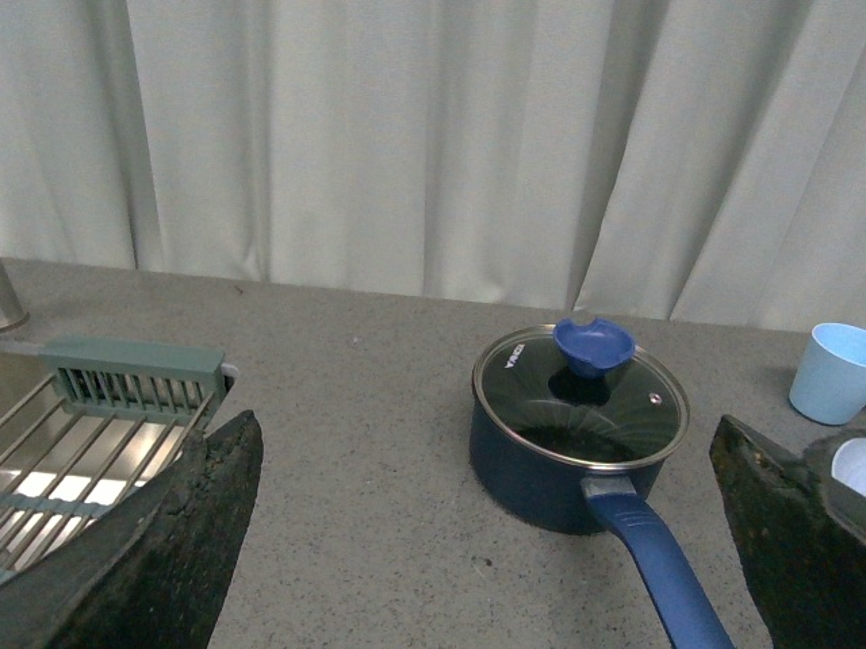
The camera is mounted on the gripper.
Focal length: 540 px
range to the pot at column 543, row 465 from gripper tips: 12 in
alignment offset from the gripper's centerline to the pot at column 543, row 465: 3 in to the right; 8 in down
